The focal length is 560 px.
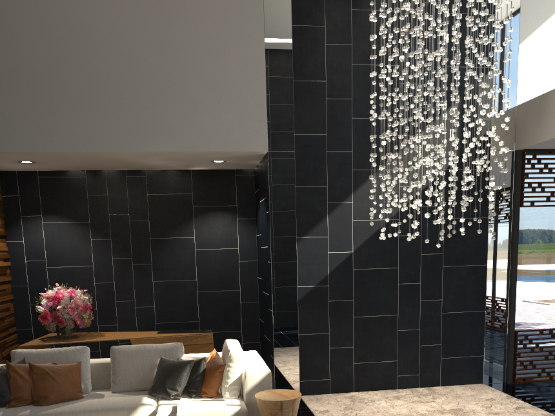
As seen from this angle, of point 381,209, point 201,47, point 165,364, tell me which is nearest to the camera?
point 165,364

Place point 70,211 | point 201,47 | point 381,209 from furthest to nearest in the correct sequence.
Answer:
point 70,211 > point 201,47 > point 381,209

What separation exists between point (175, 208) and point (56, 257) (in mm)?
1658

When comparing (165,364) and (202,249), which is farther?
(202,249)

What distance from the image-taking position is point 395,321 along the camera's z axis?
6.53 m

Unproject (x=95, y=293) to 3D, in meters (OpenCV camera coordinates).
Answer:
(-2.40, 1.11, 7.26)

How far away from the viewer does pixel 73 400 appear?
477cm

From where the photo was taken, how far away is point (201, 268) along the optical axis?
7.50 m

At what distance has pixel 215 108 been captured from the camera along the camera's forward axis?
6.40 m

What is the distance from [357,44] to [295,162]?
143 cm

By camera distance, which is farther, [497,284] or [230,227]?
[230,227]

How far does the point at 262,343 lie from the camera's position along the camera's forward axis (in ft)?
23.9

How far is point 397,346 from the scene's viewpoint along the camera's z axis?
256 inches

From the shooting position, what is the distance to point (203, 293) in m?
7.48

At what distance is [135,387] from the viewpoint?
16.5ft

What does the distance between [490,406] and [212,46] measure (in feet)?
15.8

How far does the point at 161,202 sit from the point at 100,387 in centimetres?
290

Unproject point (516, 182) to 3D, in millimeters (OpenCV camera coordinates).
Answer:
(2812, -283, 6825)

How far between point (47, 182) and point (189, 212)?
180 centimetres

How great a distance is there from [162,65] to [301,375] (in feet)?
12.1

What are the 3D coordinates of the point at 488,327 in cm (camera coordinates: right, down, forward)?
(259, 144, 671)

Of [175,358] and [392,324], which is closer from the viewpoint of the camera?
[175,358]

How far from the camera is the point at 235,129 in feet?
21.0
